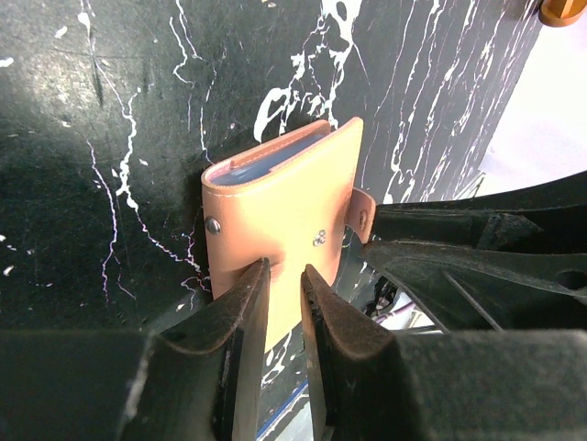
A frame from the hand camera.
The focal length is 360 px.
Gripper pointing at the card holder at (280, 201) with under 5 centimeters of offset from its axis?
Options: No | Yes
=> Yes
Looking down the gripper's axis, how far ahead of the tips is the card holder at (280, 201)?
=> 0.6 centimeters.
